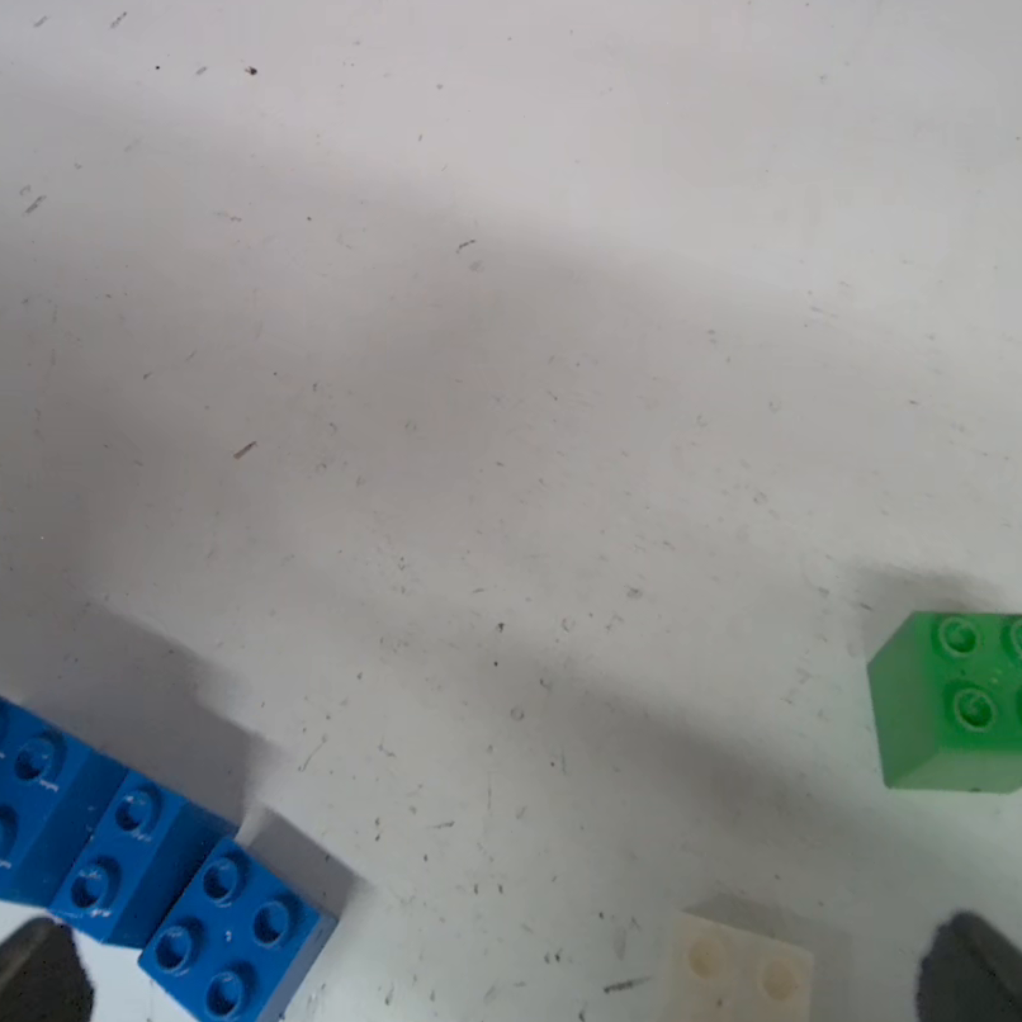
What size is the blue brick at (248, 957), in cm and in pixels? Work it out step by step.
Actual span ≈ 3.4 cm
Opposite edges: (175, 905), (295, 991)
Apparent span = √((295 - 175)² + (991 - 905)²) = 148 px
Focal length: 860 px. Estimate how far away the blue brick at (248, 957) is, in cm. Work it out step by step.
Distance from the camera = focal length × actual span / apparent span = 860 × 3.4 / 148 = 19.8 cm
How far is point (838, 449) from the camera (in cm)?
27.6
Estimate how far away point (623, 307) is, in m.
0.310
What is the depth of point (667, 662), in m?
0.246
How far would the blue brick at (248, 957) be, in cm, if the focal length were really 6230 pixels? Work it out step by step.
Distance from the camera = focal length × actual span / apparent span = 6230 × 3.4 / 148 = 143.1 cm
